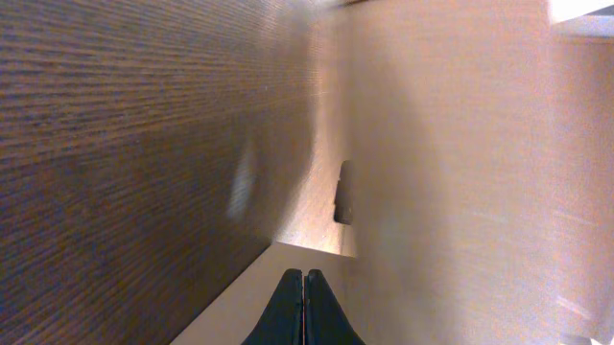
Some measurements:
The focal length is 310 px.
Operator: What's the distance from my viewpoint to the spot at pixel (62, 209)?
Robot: The camera is 0.090 metres from the spot at pixel (62, 209).
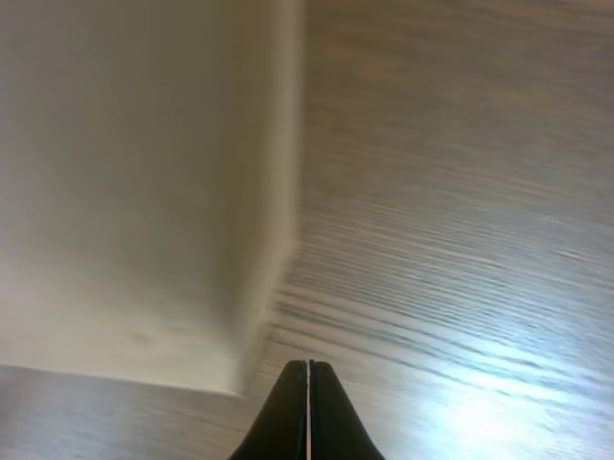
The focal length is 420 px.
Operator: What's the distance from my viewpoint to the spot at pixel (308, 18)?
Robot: The camera is 0.170 metres from the spot at pixel (308, 18).
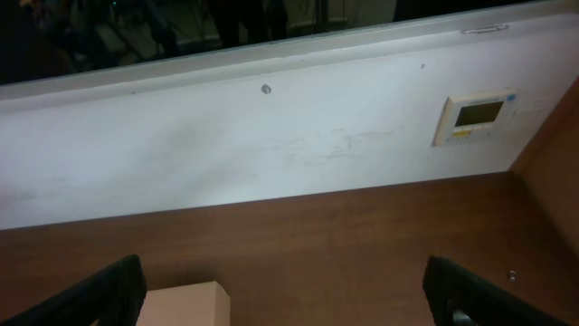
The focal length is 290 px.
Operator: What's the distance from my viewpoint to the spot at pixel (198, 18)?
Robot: The camera is 0.553 metres from the spot at pixel (198, 18).
